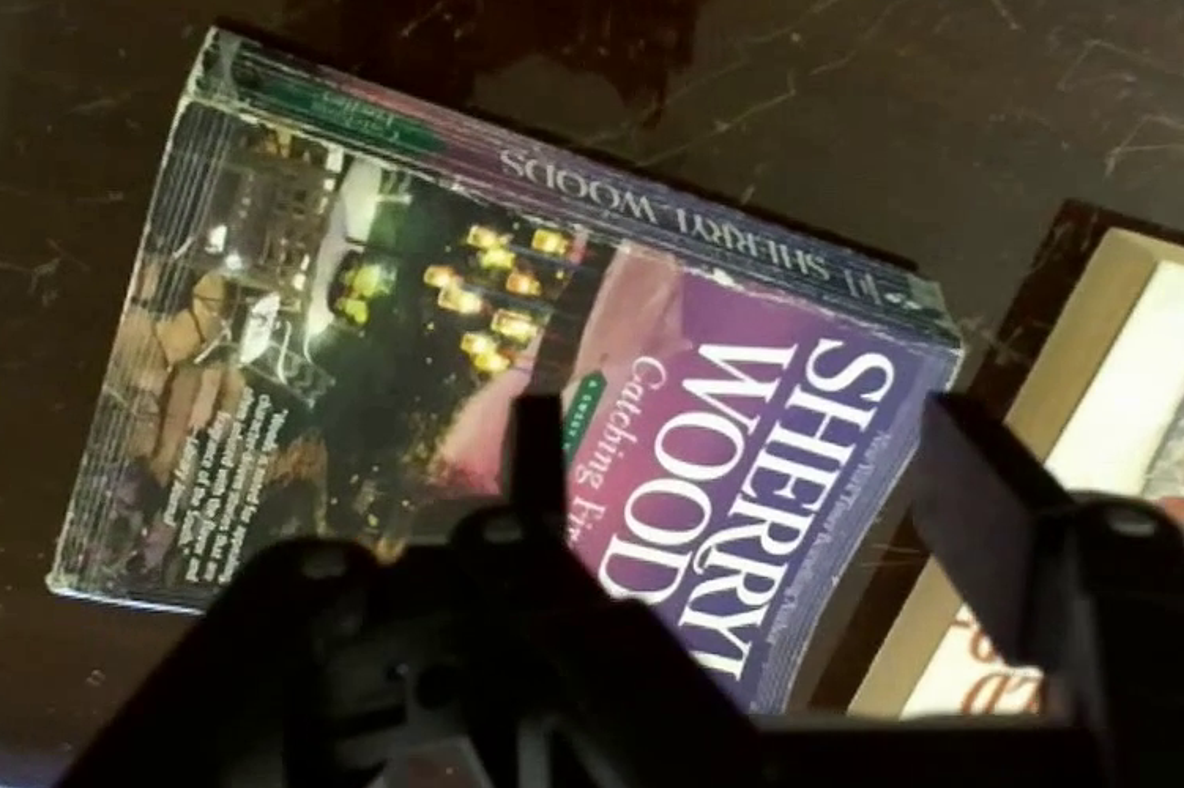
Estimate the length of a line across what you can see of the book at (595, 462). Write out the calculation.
Actual size: about 16.1 cm
Edge pixels: (123, 305), (855, 549)
Apparent size = sqrt((855 - 123)^2 + (549 - 305)^2) = 772 px
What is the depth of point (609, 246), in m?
0.22
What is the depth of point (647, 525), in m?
0.25
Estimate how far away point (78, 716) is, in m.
0.30
